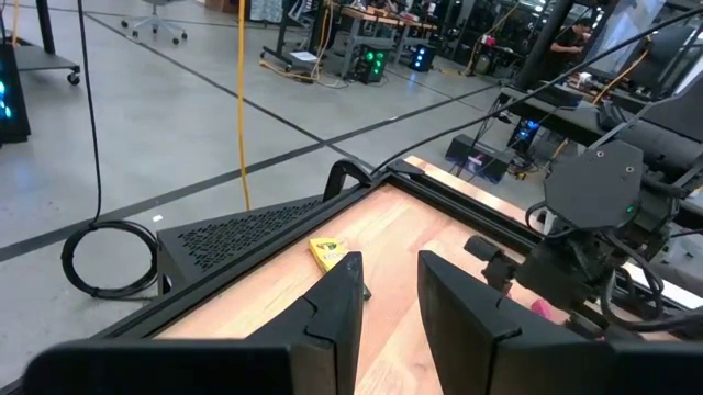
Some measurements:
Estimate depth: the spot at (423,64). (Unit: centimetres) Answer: I'd say 576 cm.
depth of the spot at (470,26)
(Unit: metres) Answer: I'd say 5.48 m.
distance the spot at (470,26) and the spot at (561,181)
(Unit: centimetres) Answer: approx 607 cm
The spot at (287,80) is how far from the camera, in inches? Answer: Approximately 158 in.
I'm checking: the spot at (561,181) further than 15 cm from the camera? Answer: yes
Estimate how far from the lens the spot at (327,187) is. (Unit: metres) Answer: Approximately 0.63 m.
